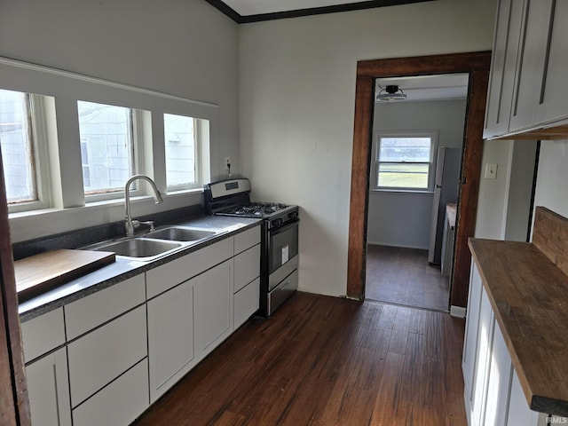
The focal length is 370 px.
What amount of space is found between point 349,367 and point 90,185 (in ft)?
6.63

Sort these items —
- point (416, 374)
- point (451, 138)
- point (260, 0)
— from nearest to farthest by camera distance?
point (416, 374), point (260, 0), point (451, 138)

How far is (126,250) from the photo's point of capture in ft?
7.34

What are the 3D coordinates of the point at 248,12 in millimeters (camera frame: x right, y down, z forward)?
(-331, -1841, 3408)

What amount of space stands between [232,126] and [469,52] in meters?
2.12

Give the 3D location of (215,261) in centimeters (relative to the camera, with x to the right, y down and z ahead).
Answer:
(-45, 31, 241)

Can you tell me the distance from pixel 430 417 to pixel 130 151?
2.47 m

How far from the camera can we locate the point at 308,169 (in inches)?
140

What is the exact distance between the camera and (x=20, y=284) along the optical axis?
1.37 metres

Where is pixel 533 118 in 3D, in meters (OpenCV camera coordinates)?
(0.82, -0.31, 1.22)

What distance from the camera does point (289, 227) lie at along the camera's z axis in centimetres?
340

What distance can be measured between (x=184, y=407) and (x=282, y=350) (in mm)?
821

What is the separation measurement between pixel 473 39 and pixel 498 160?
966 millimetres

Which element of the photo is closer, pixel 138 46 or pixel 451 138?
pixel 138 46

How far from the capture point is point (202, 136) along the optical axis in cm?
326

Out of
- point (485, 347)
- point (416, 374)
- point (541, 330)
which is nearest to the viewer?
point (541, 330)

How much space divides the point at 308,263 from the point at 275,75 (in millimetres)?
1848

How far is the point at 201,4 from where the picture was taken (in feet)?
9.79

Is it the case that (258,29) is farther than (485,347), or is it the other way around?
(258,29)

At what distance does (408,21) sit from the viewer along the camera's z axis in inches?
120

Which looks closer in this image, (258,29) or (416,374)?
(416,374)

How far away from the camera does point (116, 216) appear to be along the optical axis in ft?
7.67

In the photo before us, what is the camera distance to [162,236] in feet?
8.34
